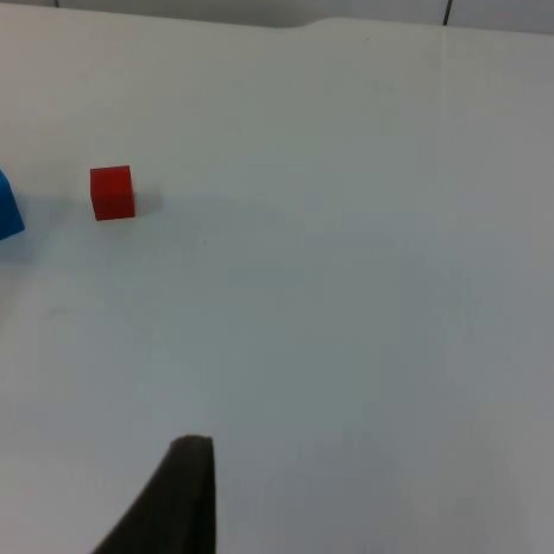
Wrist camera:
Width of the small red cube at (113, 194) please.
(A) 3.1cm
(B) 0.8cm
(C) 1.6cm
A
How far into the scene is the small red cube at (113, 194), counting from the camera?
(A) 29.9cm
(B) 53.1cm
B
